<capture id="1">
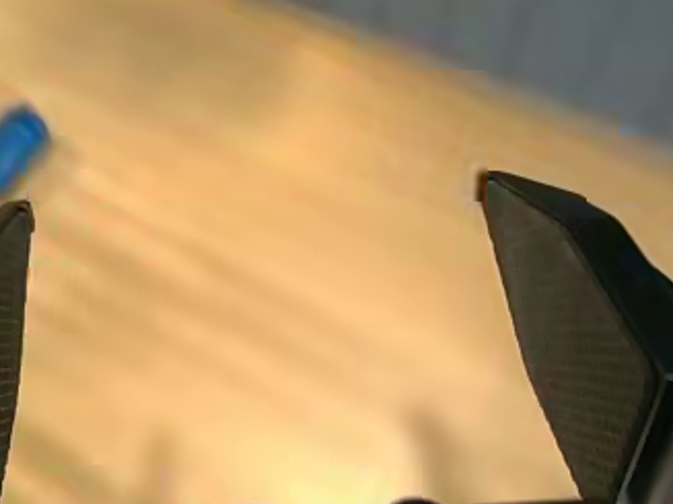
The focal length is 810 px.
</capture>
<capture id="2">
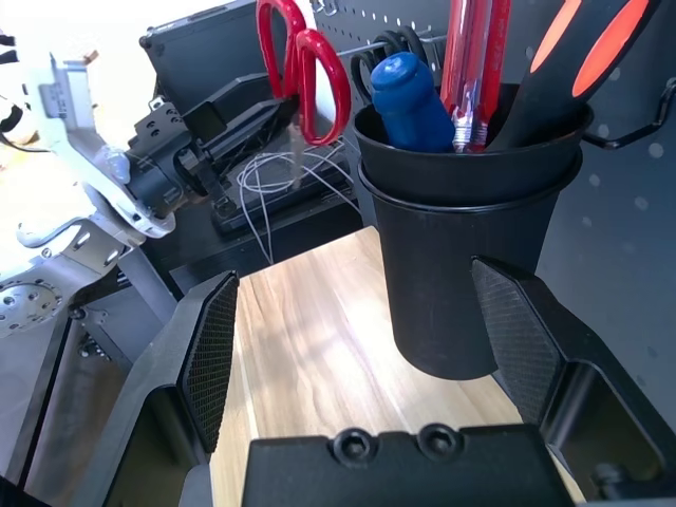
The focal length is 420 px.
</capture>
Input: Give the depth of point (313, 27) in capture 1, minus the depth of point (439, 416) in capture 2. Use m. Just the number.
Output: -0.086
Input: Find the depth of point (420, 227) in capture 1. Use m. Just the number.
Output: 0.276
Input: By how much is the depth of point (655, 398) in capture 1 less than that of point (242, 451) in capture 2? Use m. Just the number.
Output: 0.307
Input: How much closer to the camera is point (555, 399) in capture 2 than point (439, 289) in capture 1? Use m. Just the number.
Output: 0.186
